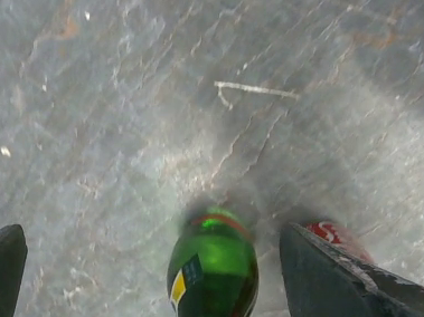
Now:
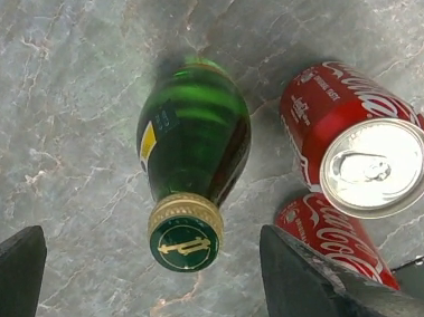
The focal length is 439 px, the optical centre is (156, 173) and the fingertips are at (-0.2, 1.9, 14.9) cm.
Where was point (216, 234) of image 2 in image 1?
out of view
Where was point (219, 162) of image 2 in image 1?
[234, 311]
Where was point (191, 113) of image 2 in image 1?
[213, 268]
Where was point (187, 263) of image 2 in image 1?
out of view
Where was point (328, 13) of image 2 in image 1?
[324, 184]
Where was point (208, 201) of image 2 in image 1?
out of view
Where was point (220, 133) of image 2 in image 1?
[234, 285]
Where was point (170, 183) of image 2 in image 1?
out of view
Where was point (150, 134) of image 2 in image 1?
[180, 281]
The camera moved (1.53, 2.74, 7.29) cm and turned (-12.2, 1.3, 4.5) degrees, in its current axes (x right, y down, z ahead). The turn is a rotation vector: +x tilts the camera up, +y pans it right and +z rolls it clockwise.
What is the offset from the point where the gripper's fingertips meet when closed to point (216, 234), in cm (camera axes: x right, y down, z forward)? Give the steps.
In image 1: out of view, so can't triangulate
Estimated depth ≈ 15.4 cm
Right of the camera = (x − centre x) × depth ÷ focal length = (216 − 156) × 15.4 ÷ 439 = 2.1 cm
Down from the camera = (y − centre y) × depth ÷ focal length = (234 − 173) × 15.4 ÷ 439 = 2.1 cm
Offset = (right, down, depth) − fingertips = (2.1, 2.1, 15.4) − (-0.2, 1.9, 14.9) = (2.3, 0.2, 0.5) cm
Between the fingers? maybe
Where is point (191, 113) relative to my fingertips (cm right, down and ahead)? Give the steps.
In image 1: (213, 268)
Lens distortion: small
With the camera's turn undone = (213, 268) rotated by (12.2, -1.3, -4.5) degrees = (205, 169)
Shift in y = 169 − 113 = 56 px
Pixels from centre = 169 − 173 = -4 px
Depth = (focal length × move down − pixels from centre × move ahead) ÷ shift = (439 × 2.74 − (-4) × 7.29) ÷ 56 = (1202.86 − (-29.16)) ÷ 56 = 1232.02 ÷ 56 = 22.0 cm
Right of the camera = (x − centre x) × depth ÷ focal length = (191 − 156) × 22.0 ÷ 439 = 1.8 cm
Down from the camera = (y − centre y) × depth ÷ focal length = (113 − 173) × 22.0 ÷ 439 = -3.0 cm
Offset = (right, down, depth) − fingertips = (1.8, -3.0, 22.0) − (-0.2, 1.9, 14.9) = (2.0, -4.9, 7.1) cm
Between the fingers? no
